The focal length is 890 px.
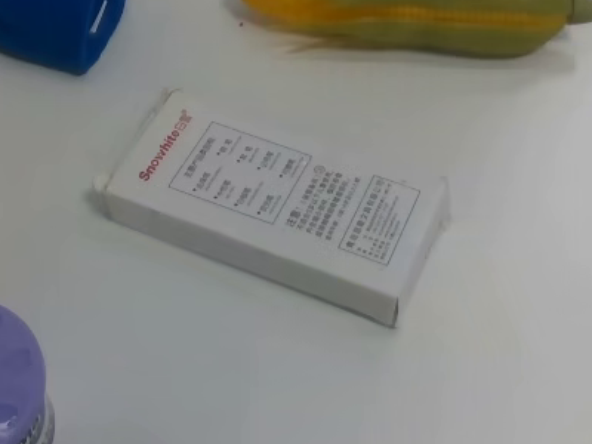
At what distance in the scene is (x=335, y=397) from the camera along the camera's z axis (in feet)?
1.296

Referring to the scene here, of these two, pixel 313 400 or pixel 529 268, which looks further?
pixel 529 268

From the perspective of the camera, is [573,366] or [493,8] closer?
[573,366]

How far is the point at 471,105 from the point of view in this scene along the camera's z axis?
505 millimetres

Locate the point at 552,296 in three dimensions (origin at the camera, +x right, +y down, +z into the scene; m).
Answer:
(0.122, 0.036, 0.430)

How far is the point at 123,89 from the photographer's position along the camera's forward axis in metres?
0.506

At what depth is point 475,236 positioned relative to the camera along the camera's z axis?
45.0 centimetres

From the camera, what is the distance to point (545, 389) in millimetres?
400

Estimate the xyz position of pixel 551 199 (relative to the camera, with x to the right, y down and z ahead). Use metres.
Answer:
(0.131, -0.012, 0.466)

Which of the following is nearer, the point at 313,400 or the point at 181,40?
the point at 313,400

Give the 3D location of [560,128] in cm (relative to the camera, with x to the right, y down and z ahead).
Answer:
(14.4, -5.1, 49.5)

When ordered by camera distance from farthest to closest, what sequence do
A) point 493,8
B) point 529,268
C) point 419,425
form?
1. point 493,8
2. point 529,268
3. point 419,425

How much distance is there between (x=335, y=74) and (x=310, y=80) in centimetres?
1.5

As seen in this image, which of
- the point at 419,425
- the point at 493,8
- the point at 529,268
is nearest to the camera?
the point at 419,425

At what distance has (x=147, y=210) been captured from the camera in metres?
0.428

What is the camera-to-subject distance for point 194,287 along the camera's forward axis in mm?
428

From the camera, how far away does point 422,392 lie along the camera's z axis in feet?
1.305

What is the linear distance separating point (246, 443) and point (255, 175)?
131 mm

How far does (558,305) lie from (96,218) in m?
0.230

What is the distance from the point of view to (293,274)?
0.418 m

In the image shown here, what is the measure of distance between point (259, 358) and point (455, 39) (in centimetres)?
22.4

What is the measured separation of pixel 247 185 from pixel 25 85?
16.2 cm

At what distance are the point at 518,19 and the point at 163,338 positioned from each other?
0.860ft
